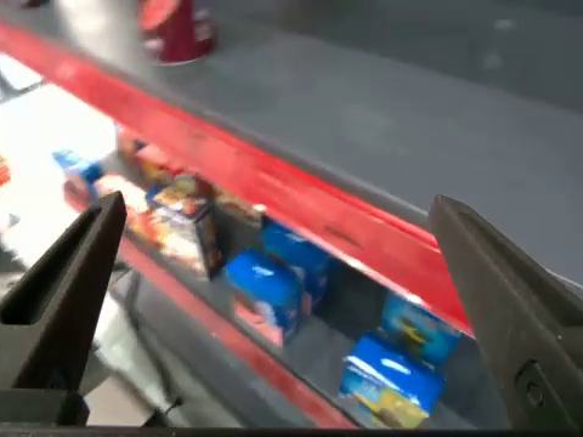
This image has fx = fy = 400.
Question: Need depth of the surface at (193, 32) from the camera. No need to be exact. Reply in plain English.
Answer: The z-distance from the camera to the surface at (193, 32) is 13 inches.

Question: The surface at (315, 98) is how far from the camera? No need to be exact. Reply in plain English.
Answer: The surface at (315, 98) lies at roughly 12 inches from the camera.

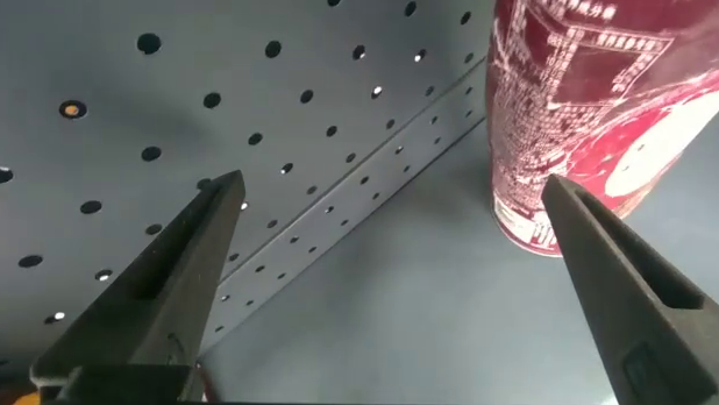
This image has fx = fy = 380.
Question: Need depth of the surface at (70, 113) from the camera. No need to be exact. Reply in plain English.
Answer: The z-distance from the camera to the surface at (70, 113) is 4 inches.

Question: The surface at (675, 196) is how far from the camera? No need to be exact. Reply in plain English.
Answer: The surface at (675, 196) lies at roughly 8 inches from the camera.

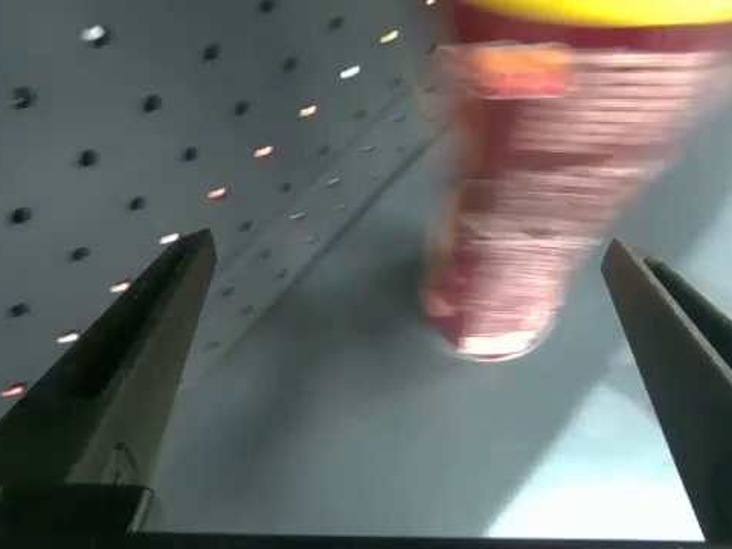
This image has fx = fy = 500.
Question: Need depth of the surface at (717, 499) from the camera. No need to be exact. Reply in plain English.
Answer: The z-distance from the camera to the surface at (717, 499) is 3 inches.

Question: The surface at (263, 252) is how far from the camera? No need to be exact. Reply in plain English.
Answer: The surface at (263, 252) lies at roughly 9 inches from the camera.

